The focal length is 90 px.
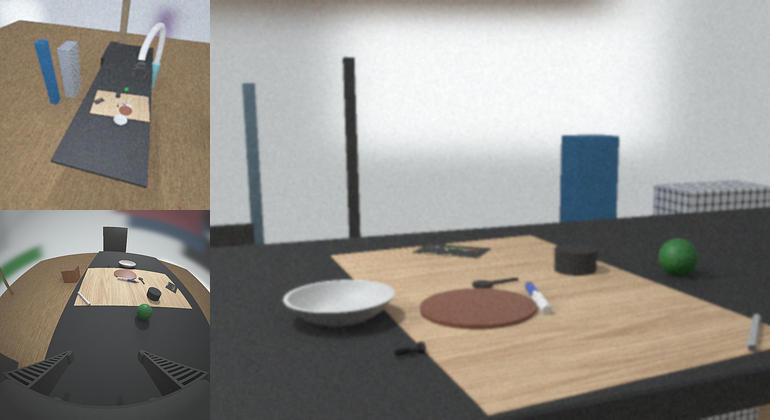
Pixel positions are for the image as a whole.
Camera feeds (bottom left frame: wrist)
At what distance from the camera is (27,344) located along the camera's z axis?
1.02 m

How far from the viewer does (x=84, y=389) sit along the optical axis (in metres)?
0.13

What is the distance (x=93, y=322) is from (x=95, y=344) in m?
0.06

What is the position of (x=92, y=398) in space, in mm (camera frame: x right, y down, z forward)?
(-21, 145, 116)

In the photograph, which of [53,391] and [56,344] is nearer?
[53,391]

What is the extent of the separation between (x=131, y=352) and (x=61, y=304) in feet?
5.31

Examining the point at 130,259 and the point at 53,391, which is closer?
the point at 53,391

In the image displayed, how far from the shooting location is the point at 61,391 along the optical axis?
0.12m

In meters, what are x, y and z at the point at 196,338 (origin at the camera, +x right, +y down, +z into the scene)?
(0.274, 0.070, 0.177)

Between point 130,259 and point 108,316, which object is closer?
point 108,316

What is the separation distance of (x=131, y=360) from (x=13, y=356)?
67.81 inches

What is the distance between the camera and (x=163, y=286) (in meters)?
0.34

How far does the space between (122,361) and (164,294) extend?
0.948ft

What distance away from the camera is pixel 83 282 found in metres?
0.34

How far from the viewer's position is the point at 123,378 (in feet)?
0.46

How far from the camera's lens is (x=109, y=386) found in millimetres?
131

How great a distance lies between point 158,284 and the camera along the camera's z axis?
13.40 inches
